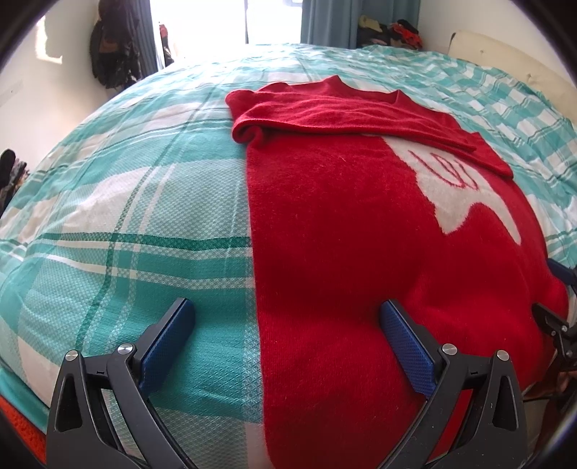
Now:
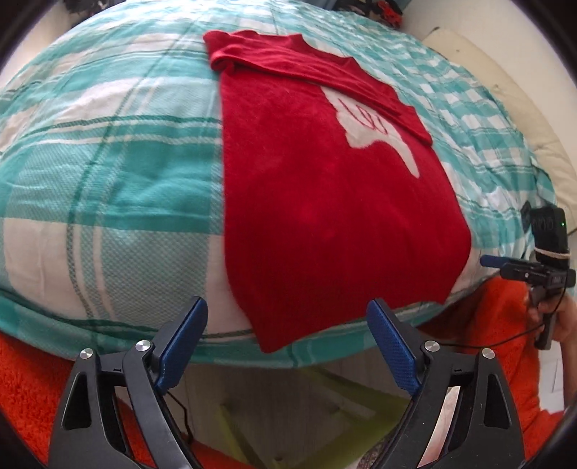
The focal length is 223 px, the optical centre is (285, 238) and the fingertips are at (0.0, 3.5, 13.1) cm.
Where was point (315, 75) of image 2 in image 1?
[370, 123]
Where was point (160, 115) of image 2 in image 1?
[168, 237]
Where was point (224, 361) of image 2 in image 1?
out of view
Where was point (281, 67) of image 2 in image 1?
[325, 121]
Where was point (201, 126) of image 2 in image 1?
[223, 256]
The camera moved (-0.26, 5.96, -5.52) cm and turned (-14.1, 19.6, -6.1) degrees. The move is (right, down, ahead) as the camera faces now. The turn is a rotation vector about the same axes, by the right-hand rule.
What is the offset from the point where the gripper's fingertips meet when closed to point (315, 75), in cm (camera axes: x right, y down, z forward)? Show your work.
In image 1: (370, 123)
Lens distortion: too large to triangulate
Depth ≈ 22.6 cm
Right of the camera ≈ 3.7 cm
Down from the camera ≈ -20.7 cm
From the fingertips = (right, down, depth) - fingertips = (3.7, -20.7, 22.6) - (0.0, 3.5, 13.1) = (3.7, -24.2, 9.5) cm
Between the fingers? no
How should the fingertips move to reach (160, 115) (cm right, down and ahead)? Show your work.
In image 1: (168, 237)
Lens distortion: too large to triangulate
Depth ≈ 13.6 cm
Right of the camera ≈ -9.9 cm
Down from the camera ≈ -9.7 cm
From the fingertips = (right, down, depth) - fingertips = (-9.9, -9.7, 13.6) - (0.0, 3.5, 13.1) = (-9.9, -13.2, 0.5) cm
Between the fingers? no
